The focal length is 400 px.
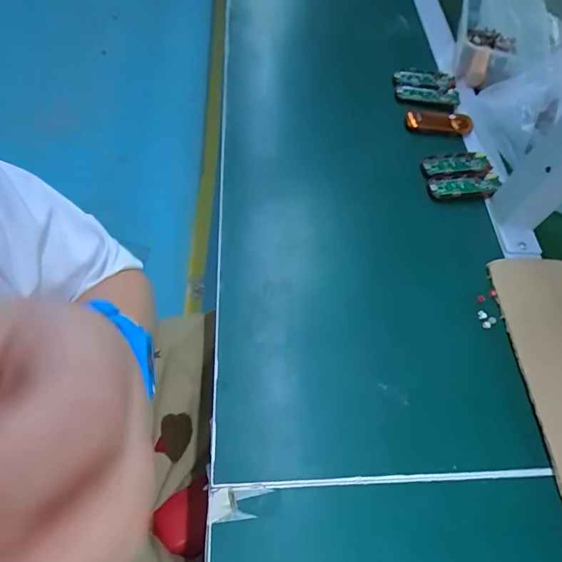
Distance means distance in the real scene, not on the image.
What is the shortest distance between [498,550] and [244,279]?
295 mm

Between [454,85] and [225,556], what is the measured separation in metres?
0.572

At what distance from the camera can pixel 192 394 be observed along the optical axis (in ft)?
1.470

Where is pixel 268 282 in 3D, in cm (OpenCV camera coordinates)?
(-1.2, 0.2, 37.7)

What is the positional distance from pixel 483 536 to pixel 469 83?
1.741ft

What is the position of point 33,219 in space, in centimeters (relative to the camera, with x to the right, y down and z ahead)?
(-14.3, -3.6, 23.1)

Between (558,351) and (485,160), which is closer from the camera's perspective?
(558,351)

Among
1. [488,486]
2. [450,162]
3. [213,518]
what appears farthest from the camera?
[450,162]

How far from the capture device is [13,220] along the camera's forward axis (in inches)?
8.58

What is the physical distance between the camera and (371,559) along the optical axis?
29.1 cm

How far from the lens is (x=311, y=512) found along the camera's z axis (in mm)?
296

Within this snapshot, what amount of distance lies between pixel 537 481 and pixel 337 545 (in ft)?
0.552

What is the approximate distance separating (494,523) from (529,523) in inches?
1.07

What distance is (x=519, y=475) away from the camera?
0.319m

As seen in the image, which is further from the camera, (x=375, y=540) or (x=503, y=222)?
(x=503, y=222)

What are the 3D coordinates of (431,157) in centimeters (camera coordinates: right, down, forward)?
(17.3, -14.2, 46.1)

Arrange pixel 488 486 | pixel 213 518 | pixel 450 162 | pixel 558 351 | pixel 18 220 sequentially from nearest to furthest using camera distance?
pixel 18 220 < pixel 213 518 < pixel 488 486 < pixel 558 351 < pixel 450 162

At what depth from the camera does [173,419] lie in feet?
1.450

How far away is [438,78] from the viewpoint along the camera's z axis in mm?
535

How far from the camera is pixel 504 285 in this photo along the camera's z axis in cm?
39.5

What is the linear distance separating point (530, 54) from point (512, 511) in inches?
23.50

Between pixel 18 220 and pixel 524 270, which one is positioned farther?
pixel 524 270

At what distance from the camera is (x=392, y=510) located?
0.304m
